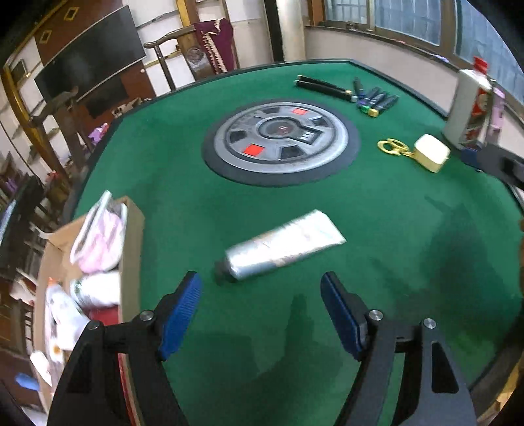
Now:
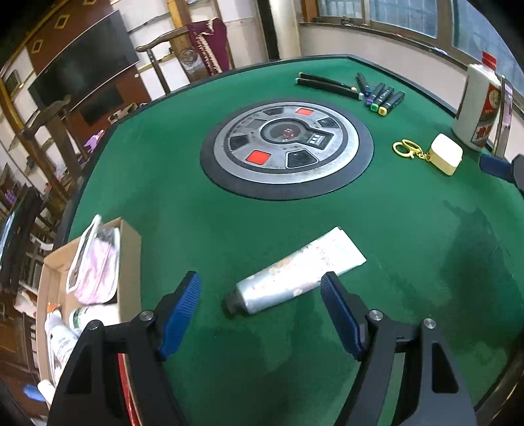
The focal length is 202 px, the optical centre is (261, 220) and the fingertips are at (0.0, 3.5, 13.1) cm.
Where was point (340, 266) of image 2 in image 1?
[319, 243]
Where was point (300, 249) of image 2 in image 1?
[282, 225]
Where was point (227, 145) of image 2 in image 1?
[226, 138]
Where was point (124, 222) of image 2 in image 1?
[130, 200]
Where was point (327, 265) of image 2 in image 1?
[308, 241]
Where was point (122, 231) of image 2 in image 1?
[128, 207]
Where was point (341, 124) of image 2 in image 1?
[332, 123]
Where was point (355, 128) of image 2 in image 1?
[345, 127]
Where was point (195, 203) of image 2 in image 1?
[194, 187]
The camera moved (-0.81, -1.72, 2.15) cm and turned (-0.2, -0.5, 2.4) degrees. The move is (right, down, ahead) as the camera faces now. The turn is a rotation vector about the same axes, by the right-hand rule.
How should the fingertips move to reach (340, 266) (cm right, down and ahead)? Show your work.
Same point in image 1: (319, 243)
Lens distortion: too large to triangulate
Estimated depth ≈ 13.6 cm
Right of the camera ≈ 5.7 cm
Down from the camera ≈ 3.3 cm
From the fingertips = (right, down, depth) - fingertips = (5.7, 3.3, 13.6) - (0.0, 3.5, 13.1) = (5.7, -0.2, 0.5) cm
Between the fingers? no
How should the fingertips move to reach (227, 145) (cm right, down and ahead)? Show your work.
Same point in image 1: (226, 138)
Lens distortion: small
Corrected for the turn = (226, 138) rotated by (0.2, 0.5, -2.4) degrees = (224, 139)
Shift in y = 139 - 145 = -6 px, too small to triangulate
Estimated depth ≈ 25.2 cm
Right of the camera ≈ -4.5 cm
Down from the camera ≈ -10.1 cm
From the fingertips = (right, down, depth) - fingertips = (-4.5, -10.1, 25.2) - (0.0, 3.5, 13.1) = (-4.5, -13.6, 12.1) cm
Between the fingers? no
